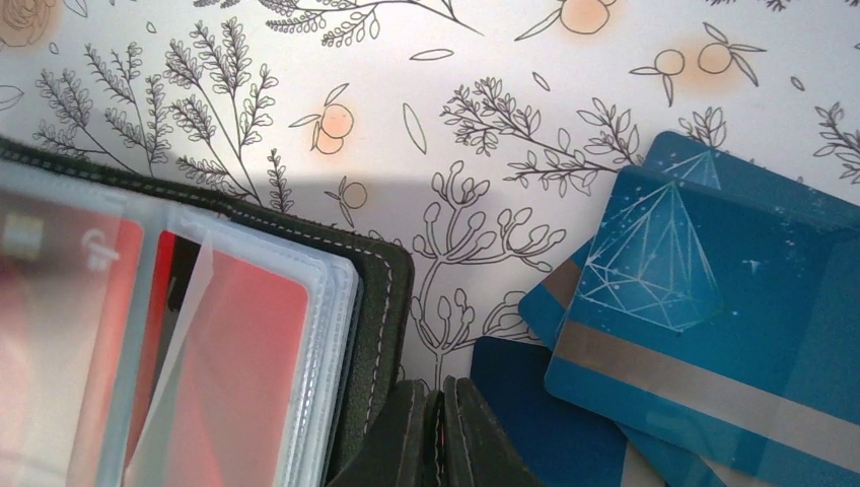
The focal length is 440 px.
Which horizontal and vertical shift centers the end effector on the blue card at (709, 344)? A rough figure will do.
The move is 56 millimetres right and 14 millimetres up.
